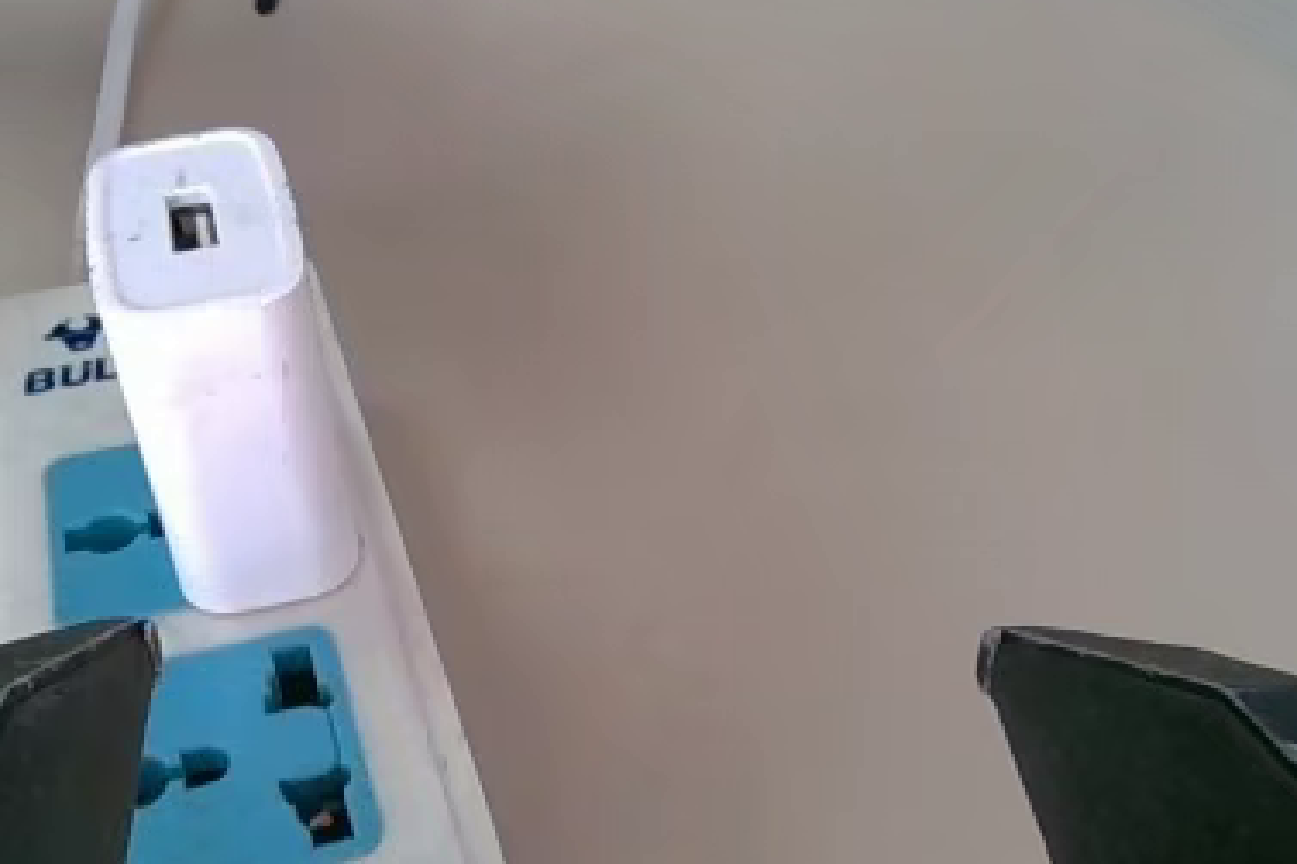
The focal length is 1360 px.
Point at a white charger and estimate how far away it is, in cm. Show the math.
Pixel: (194, 249)
Edge pixels: (169, 140), (275, 603)
Apparent size = √((275 - 169)² + (603 - 140)²) = 475 px
Physical size ≈ 5.9 cm
Depth = focal length × physical size / apparent size = 1360 × 5.9 / 475 = 16.9 cm
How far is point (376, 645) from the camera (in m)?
0.17
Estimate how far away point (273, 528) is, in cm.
16.7
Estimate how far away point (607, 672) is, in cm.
20.8
